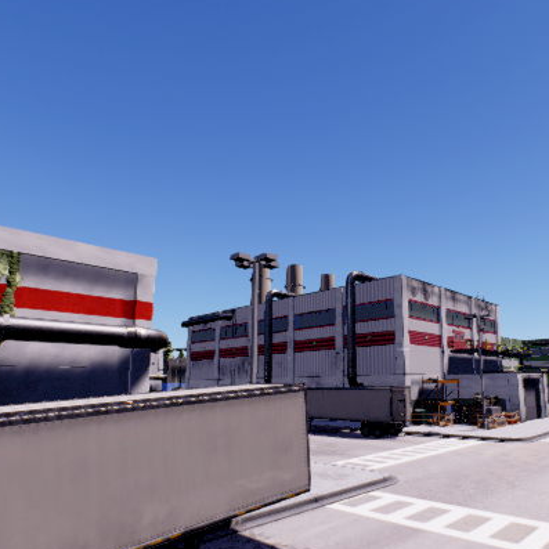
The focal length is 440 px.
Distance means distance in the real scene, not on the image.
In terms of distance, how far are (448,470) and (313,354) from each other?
31.9 meters

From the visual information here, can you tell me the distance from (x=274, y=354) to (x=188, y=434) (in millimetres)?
47822

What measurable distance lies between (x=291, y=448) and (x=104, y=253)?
16.5 meters

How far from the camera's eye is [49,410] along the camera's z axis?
8086mm

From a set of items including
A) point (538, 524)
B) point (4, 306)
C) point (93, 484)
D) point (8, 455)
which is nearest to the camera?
point (8, 455)

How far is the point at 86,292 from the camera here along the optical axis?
23.3 meters

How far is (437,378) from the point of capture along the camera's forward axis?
4169 centimetres

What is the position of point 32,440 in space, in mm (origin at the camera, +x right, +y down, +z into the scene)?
(-3947, 2826, 7803)

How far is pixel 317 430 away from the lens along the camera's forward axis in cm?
3996

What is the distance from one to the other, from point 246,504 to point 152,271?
17283 mm

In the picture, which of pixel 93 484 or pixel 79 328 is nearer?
pixel 93 484

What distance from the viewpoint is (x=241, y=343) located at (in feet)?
205

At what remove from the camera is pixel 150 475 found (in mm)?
8854

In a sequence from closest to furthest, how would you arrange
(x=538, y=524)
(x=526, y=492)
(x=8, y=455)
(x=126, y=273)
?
(x=8, y=455), (x=538, y=524), (x=526, y=492), (x=126, y=273)

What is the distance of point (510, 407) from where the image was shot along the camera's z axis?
40.0 m

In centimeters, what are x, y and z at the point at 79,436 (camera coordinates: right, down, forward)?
(-340, 295, 824)

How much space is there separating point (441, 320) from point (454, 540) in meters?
39.5

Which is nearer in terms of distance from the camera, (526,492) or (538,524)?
(538,524)

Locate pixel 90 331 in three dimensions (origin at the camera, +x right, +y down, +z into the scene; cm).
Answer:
(-822, 279, 2157)

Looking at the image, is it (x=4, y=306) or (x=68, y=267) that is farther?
(x=68, y=267)

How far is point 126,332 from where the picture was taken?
890 inches

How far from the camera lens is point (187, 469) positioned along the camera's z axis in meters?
9.35

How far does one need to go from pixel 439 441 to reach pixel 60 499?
28.4 m
